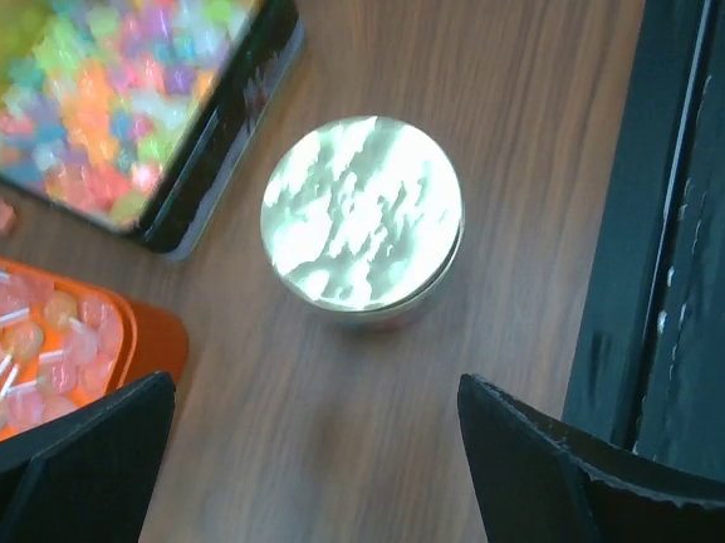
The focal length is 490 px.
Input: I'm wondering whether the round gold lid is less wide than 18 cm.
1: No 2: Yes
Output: 2
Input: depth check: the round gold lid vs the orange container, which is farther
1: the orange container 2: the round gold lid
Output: 1
